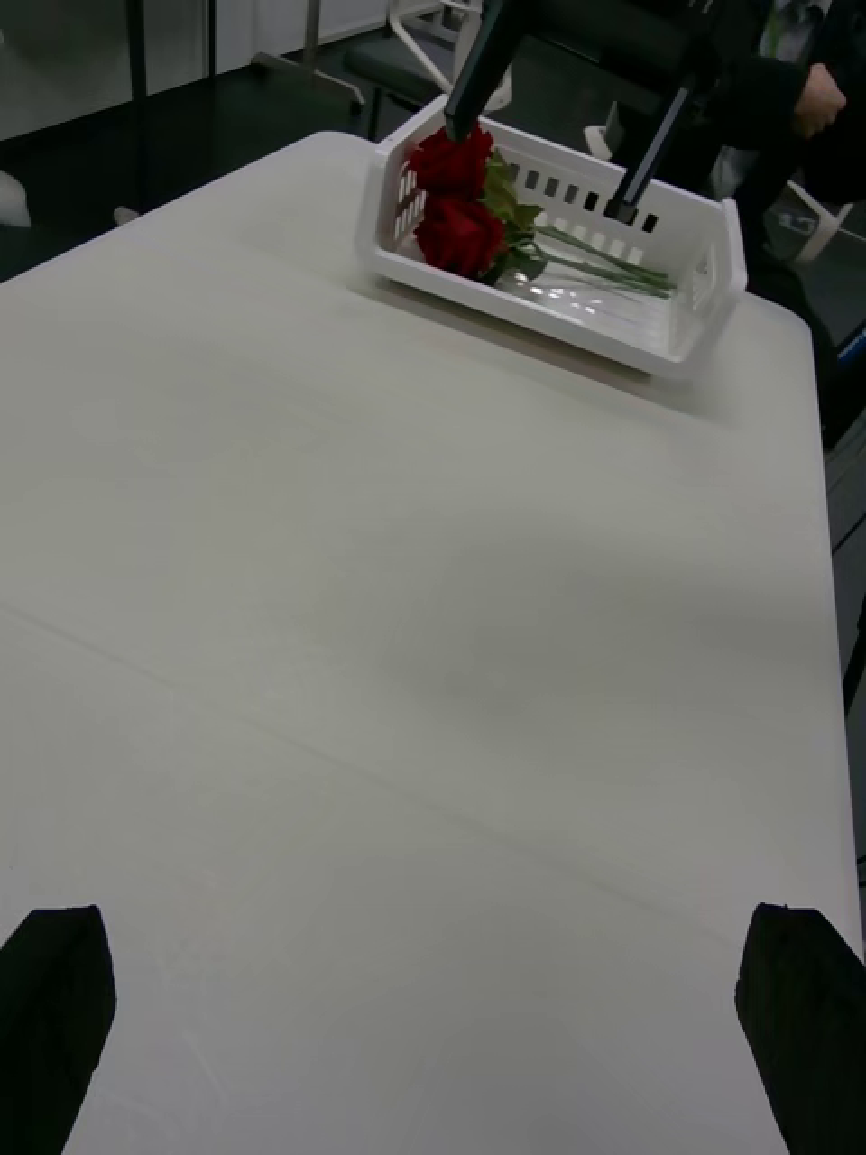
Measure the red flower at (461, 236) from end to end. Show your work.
Physical size: about 8.6 cm
Edge pixels: (421, 223), (498, 249)
Size in pixels = sqrt((498 - 421)^2 + (249 - 223)^2) = 81 px
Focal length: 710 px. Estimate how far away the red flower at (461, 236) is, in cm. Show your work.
Distance from the camera = focal length * physical size / size in pixels = 710 * 8.6 / 81 = 75.4 cm
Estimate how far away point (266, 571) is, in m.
0.446
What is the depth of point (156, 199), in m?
2.294
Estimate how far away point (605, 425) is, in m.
0.651
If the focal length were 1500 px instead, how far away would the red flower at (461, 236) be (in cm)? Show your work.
Distance from the camera = focal length * physical size / size in pixels = 1500 * 8.6 / 81 = 159.3 cm
